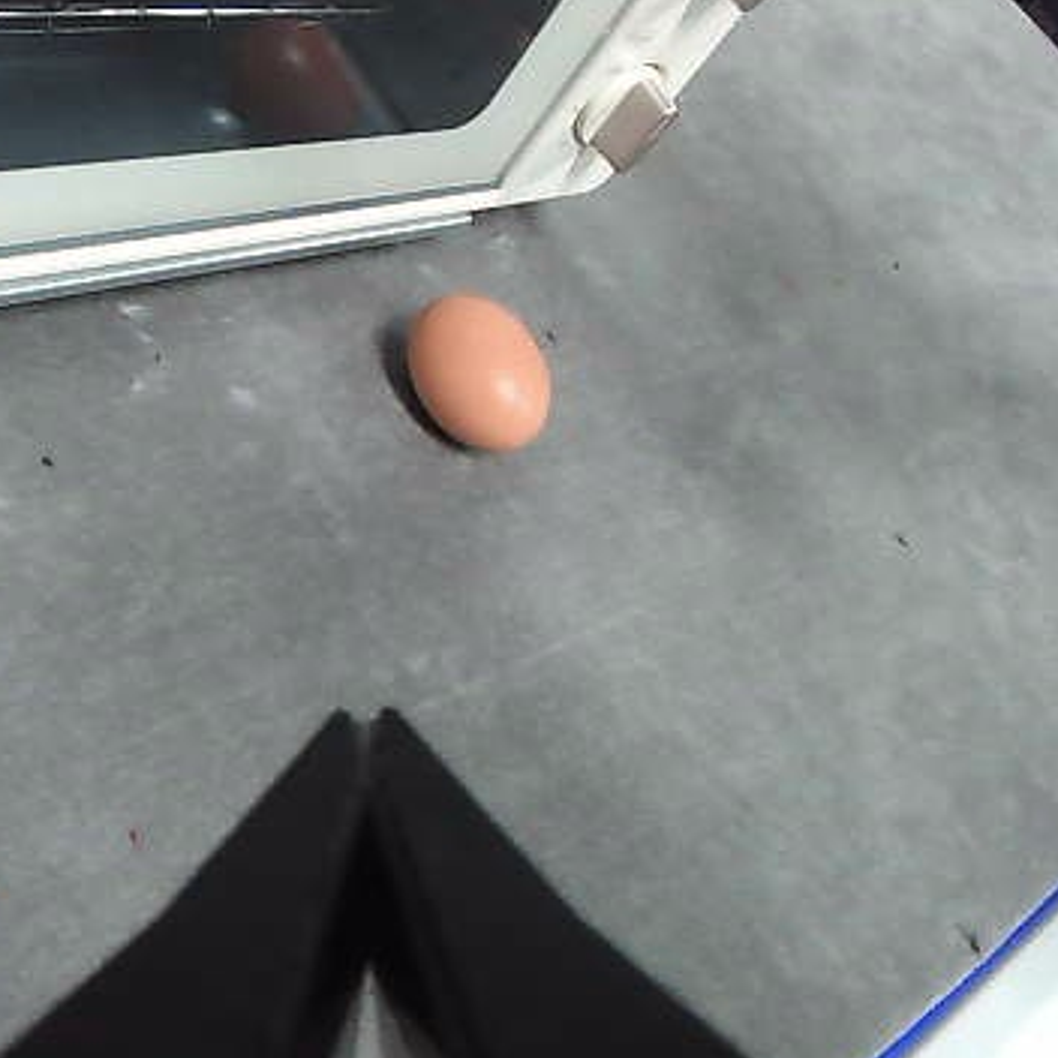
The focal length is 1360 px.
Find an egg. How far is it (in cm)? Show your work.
Position in the image: (476, 365)
Edges: (441, 298), (516, 449)
Size in pixels = sqrt((516 - 441)**2 + (449 - 298)**2) = 169 px
Real size ~ 5.7 cm
Distance from the camera = focal length * real size / size in pixels = 1360 * 5.7 / 169 = 45.9 cm
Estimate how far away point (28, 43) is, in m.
0.316
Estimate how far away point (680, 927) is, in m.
0.396
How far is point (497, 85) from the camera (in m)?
0.444
